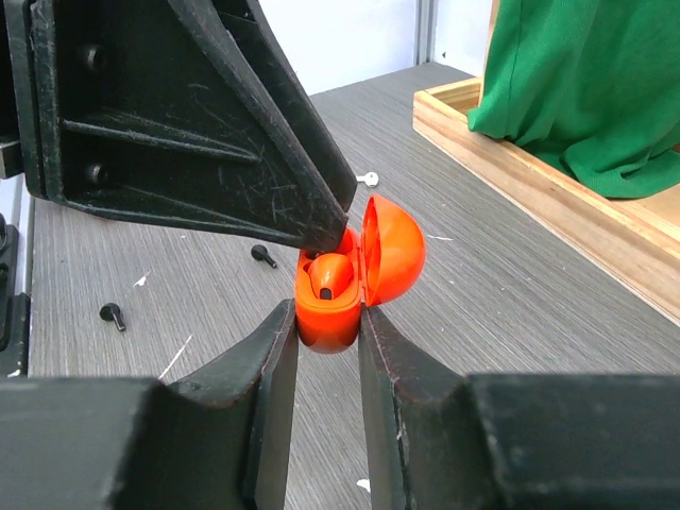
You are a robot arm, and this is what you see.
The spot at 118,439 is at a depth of 3.4 cm.
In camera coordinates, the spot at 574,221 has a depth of 37.1 cm.
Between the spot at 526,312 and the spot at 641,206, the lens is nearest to the spot at 526,312.
